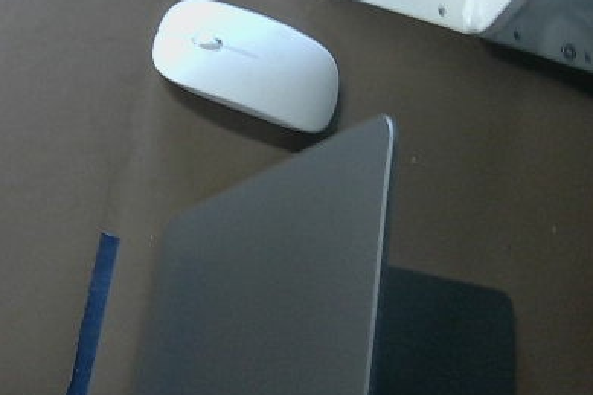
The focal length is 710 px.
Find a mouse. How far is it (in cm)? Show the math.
Pixel: (227, 54)
Edge pixels: (157, 28), (337, 94)
Apparent span = sqrt((337 - 157)**2 + (94 - 28)**2) = 192 px
True span ~ 11.1 cm
Distance = focal length * true span / apparent span = 710 * 11.1 / 192 = 41.0 cm
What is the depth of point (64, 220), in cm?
35.7
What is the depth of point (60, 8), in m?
0.390
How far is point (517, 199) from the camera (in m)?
0.453
